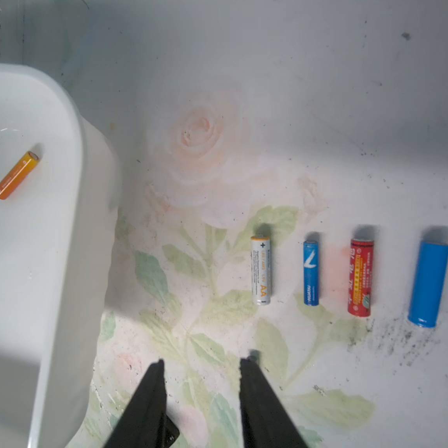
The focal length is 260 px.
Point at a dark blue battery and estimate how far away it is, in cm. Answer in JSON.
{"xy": [310, 245], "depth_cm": 18.7}
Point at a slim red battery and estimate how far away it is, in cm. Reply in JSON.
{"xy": [362, 248], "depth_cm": 17.2}
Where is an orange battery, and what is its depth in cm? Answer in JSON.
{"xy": [27, 162], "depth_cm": 23.5}
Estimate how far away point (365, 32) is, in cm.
17.0
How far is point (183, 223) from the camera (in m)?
0.233
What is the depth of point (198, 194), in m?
0.225
